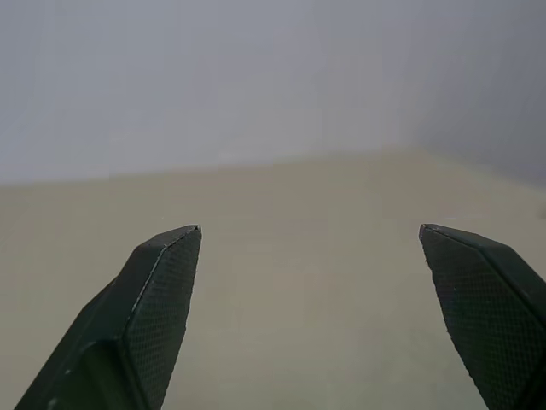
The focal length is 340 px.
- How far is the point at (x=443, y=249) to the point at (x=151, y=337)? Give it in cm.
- About 7.5cm.
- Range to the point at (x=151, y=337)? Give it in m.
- About 0.067m.
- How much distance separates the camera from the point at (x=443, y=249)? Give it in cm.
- About 9.0cm.
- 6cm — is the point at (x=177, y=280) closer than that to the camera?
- No.
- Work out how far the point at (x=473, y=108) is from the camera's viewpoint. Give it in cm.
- About 92.0cm.
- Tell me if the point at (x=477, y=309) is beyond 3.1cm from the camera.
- Yes.
